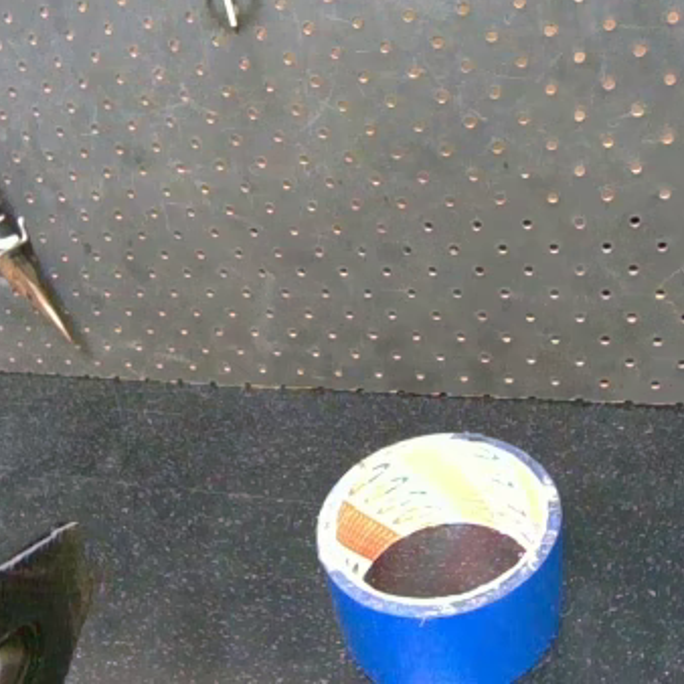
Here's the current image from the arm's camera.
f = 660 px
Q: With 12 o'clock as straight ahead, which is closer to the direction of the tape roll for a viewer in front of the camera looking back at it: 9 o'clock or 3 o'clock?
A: 9 o'clock
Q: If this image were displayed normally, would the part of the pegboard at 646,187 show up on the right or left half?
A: right
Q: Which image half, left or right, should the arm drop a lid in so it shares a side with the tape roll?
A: right
